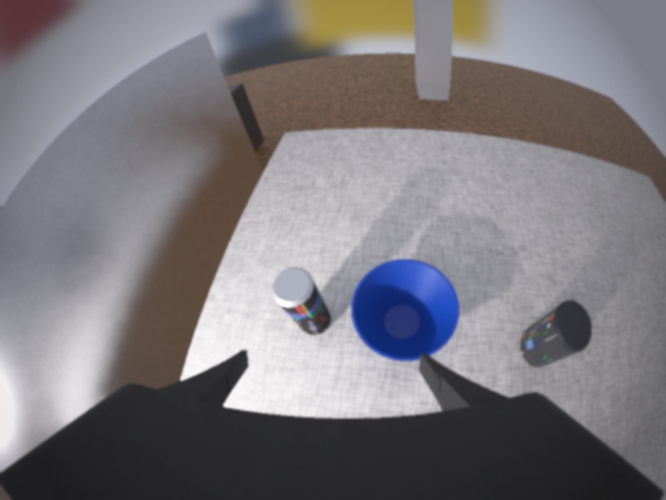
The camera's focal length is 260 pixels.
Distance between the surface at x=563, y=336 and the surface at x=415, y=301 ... 230 mm
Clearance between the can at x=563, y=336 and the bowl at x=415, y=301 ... 130 mm
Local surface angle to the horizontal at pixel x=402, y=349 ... 57 degrees
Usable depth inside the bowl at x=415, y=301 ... 66 mm
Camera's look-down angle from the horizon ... 55 degrees
